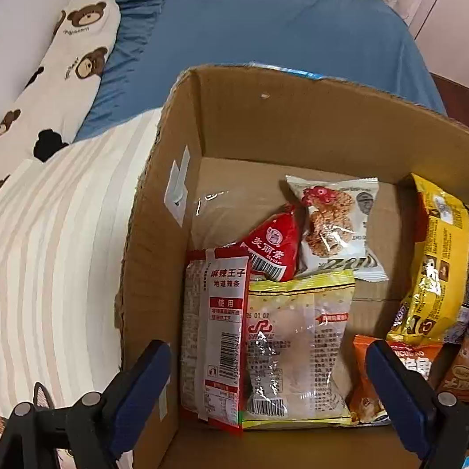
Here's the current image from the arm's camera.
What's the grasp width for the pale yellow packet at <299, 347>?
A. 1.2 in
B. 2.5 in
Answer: B
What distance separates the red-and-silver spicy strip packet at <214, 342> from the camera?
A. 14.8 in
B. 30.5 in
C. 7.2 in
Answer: C
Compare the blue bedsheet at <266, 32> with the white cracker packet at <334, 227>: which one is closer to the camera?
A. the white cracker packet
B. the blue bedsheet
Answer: A
